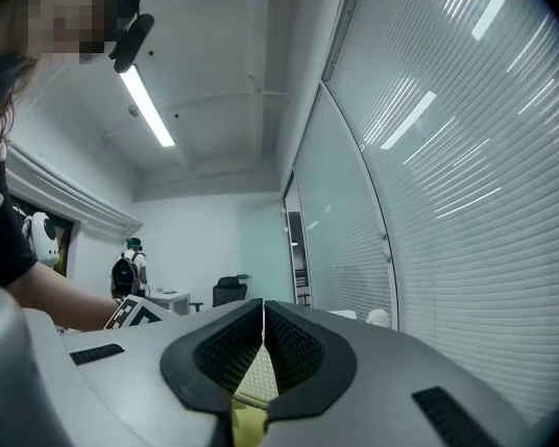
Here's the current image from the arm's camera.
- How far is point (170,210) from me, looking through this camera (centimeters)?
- ~247.4 centimeters.
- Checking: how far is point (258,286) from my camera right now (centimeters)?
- ~230.3 centimeters.
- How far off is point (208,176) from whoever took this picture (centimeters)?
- ~277.3 centimeters.
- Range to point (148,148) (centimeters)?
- ~219.8 centimeters.
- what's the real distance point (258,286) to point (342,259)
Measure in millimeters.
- ~1663 millimeters.
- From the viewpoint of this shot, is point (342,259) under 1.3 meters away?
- Yes.
